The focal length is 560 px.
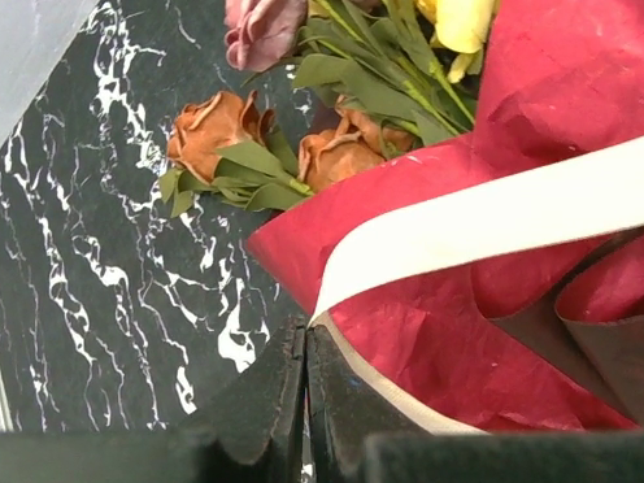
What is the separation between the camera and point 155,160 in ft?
1.355

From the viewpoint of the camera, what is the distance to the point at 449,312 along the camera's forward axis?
216 mm

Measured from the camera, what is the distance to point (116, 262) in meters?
0.420

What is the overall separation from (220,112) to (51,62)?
325 mm

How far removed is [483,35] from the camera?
0.219m

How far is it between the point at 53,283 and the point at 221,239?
0.197 metres

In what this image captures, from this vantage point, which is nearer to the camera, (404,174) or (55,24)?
(404,174)

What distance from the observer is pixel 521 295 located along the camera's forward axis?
0.180 m

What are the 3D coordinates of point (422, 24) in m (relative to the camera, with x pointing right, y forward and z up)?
(0.044, 0.248, 0.094)

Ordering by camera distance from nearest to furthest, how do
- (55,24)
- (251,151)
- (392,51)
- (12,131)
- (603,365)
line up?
(603,365) < (392,51) < (251,151) < (55,24) < (12,131)

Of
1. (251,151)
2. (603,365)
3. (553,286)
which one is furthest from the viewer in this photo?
(251,151)

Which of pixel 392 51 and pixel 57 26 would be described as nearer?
pixel 392 51

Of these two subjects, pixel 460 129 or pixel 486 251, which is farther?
pixel 460 129

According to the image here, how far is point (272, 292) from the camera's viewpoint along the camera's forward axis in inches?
12.92

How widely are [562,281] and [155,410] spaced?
29.3 cm

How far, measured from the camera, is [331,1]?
0.239 meters

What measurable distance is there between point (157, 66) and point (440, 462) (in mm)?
443

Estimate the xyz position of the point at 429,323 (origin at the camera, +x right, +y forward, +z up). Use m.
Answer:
(0.042, 0.220, -0.032)

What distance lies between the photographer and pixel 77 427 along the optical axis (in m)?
0.417

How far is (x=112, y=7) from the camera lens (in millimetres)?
481

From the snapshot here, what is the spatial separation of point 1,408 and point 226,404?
0.495 metres

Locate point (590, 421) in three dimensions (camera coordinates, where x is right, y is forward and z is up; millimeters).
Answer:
(96, 198, -64)

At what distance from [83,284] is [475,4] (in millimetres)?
356
